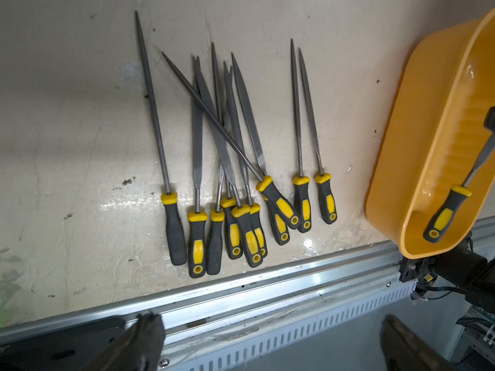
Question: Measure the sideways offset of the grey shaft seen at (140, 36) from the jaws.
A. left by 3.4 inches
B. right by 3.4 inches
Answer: A

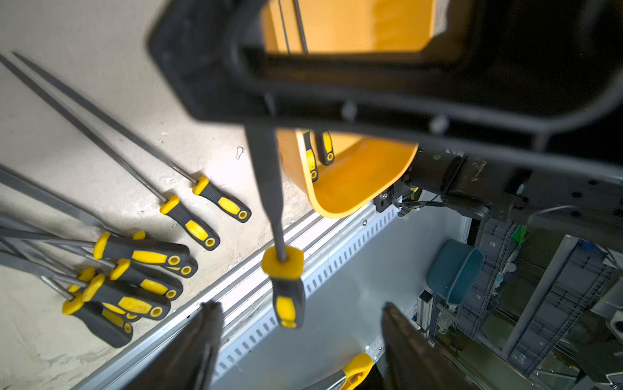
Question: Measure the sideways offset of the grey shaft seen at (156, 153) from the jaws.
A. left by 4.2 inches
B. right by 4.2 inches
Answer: A

